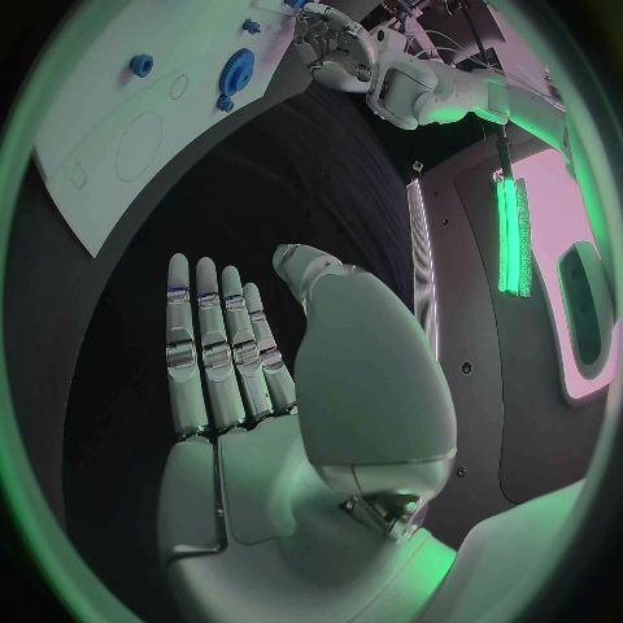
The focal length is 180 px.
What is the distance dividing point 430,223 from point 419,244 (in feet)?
0.974

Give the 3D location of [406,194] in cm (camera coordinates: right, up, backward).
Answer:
(169.0, 158.8, -241.7)

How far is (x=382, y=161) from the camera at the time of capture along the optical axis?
5.754 feet

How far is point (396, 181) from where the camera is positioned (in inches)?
81.74

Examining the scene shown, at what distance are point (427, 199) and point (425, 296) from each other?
4.341 ft

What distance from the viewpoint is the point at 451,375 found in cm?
121.1

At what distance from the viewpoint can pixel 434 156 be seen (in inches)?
75.69

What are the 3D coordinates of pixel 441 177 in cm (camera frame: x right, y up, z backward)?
(203.2, 161.7, -186.1)

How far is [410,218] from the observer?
2.236m

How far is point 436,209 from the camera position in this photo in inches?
72.71

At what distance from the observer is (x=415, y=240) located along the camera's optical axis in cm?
204.8

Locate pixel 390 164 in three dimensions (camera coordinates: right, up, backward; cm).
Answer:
(119.0, 168.8, -199.8)

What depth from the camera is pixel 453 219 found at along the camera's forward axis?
1588 mm

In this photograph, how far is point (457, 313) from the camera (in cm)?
133.2

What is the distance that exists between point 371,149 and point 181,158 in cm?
210.3
